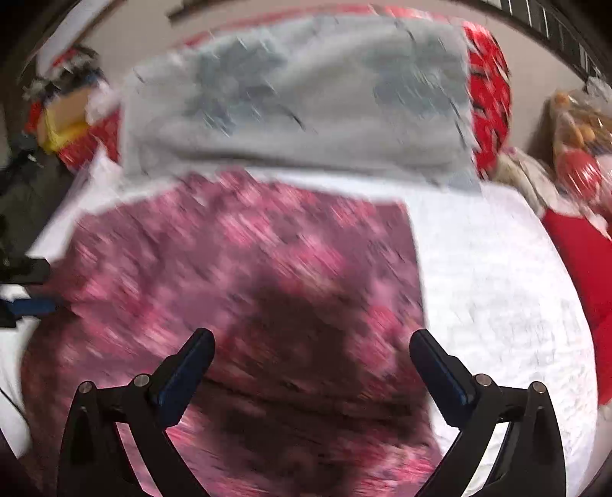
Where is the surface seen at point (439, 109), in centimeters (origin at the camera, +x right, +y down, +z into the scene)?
(17.1, -20.2, 22.9)

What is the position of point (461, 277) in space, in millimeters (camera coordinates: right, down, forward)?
(133, 14, 177)

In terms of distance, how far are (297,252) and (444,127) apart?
259 millimetres

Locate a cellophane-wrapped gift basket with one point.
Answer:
[577,137]

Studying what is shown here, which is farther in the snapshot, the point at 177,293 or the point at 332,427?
the point at 177,293

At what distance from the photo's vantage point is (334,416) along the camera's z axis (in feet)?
0.371

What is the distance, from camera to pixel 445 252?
199 mm

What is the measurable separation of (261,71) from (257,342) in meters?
0.332

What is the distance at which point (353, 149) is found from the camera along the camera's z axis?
0.918 ft

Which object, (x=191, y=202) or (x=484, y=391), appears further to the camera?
(x=191, y=202)

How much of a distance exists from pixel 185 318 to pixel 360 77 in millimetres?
329

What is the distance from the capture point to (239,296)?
17.3 cm

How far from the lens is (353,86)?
23.5 cm

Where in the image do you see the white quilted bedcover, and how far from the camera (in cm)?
(490, 290), 16.3 cm

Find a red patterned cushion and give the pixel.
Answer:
(491, 96)

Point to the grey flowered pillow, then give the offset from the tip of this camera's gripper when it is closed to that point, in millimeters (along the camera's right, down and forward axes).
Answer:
(298, 110), offset (-16, -234, 134)

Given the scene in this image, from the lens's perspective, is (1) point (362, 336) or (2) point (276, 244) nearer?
(1) point (362, 336)

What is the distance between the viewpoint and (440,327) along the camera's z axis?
150 mm

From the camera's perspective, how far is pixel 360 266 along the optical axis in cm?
18.1

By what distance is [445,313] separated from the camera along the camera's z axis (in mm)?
157

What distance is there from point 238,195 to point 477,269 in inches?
10.33

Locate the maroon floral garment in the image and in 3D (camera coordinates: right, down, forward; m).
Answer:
(244,268), at (-0.055, 0.006, 0.191)
